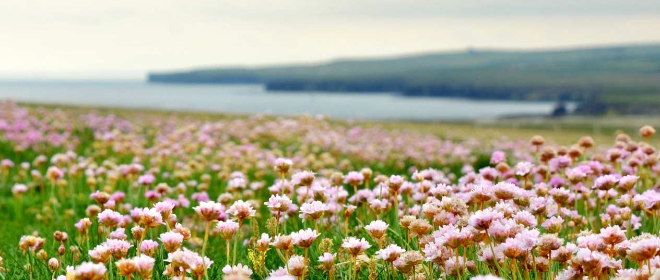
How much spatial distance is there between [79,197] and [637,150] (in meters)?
5.75

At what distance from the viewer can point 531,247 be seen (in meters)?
3.50

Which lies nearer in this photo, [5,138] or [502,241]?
[502,241]

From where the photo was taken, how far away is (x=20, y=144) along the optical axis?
12982 millimetres

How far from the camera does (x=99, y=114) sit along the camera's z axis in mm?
22433

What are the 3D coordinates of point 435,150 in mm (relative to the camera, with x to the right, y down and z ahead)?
(1863, 195, 13760)

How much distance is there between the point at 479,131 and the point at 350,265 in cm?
2545

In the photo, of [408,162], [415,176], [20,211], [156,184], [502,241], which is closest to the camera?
[502,241]

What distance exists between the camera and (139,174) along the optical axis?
949 cm

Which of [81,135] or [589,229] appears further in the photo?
[81,135]

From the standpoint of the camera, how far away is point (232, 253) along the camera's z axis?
5.82m

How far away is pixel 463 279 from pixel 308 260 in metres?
1.04

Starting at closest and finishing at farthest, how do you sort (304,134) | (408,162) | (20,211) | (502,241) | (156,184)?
(502,241) → (20,211) → (156,184) → (408,162) → (304,134)

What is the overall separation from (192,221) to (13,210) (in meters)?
2.38

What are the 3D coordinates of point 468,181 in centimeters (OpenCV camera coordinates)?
(110, 34, 626)

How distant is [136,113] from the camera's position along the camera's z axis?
27018 millimetres

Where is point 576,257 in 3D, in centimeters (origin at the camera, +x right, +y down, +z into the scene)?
(103, 50, 330)

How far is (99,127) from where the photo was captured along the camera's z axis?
54.7ft

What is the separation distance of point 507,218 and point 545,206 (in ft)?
2.22

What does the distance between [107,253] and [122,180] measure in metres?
6.65

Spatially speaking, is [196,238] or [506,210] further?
[196,238]

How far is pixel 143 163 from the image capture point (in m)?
11.4

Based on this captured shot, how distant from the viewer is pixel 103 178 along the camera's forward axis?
32.7ft
